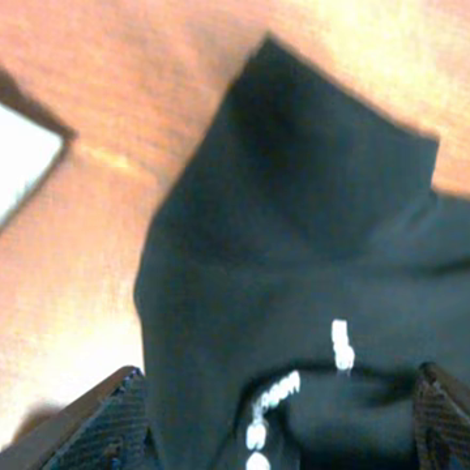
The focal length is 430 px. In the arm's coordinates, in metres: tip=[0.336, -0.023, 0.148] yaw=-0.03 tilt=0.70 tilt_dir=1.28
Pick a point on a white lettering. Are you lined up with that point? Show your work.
White lettering: at (341, 345)
Going straight down, the gripper lands at: (212, 351)
Error right in the image ≈ 0.078 m
Error up in the image ≈ 0.002 m
Image right, in the arm's axes = (cos(yaw), sin(yaw)) = (cos(-0.03), sin(-0.03)) = (1.000, -0.030)
Image up, in the arm's axes = (-sin(yaw), cos(yaw)) = (0.030, 1.000)
Move = error right × image right + error up × image up = 0.078 × (1.000, -0.030) + 0.002 × (0.030, 1.000) = (0.078, 0.000) m
New position = tip + move = (0.336, -0.023) + (0.078, 0.000) = (0.414, -0.023) m
Distance to move = √(0.078² + 0.000²) = 0.078 m
Lined up (within 0.02 m)? 0.078 ≥ 0.02, so no
